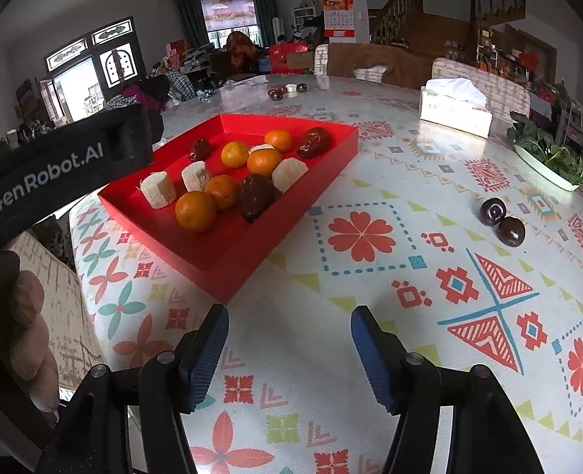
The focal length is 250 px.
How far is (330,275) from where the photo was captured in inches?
6.59

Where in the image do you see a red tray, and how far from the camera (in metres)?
(332, 157), 0.227 metres

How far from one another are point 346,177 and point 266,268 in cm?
13.5

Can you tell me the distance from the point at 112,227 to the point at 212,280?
0.669 ft

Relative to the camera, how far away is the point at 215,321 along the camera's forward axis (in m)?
0.093

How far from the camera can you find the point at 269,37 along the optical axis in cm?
492.5

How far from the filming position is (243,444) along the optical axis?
94 millimetres

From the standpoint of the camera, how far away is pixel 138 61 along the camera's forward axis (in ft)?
10.618

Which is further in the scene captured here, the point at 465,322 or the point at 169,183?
the point at 169,183

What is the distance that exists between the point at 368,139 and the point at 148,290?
0.321 meters

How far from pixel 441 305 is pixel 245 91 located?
0.750 meters

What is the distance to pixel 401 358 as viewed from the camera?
71 millimetres

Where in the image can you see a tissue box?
(455, 106)

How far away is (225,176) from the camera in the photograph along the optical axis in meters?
0.217

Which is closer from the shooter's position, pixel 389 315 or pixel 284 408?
pixel 284 408

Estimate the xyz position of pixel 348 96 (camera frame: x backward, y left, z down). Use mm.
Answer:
(-494, -132, -325)

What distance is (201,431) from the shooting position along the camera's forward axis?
0.323 ft

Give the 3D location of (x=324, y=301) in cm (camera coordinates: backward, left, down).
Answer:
(-15.4, -2.1, 4.1)

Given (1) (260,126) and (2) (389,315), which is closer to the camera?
(2) (389,315)
